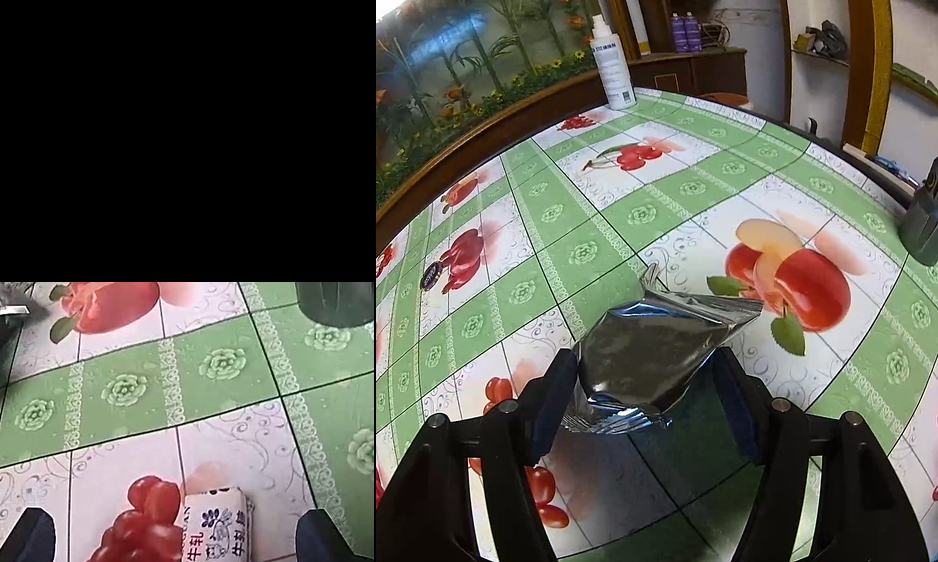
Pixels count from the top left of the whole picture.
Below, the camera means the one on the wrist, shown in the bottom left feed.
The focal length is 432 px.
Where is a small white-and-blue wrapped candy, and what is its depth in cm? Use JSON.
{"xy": [218, 540], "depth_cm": 13.2}
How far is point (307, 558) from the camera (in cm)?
10.2
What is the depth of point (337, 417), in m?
0.164
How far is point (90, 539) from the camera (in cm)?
16.1
